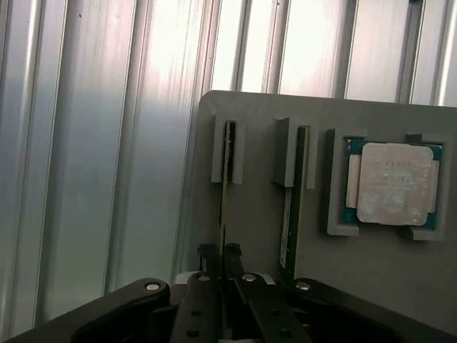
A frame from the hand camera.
Which side border of the image, right or left, has more space between it and the square processor chip located at (x=394, y=184)? Format: JSON
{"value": "left"}

To slide the square processor chip located at (x=394, y=184) away from the centre of the photo, which side of it should I push, left or right? Format: JSON
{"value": "left"}

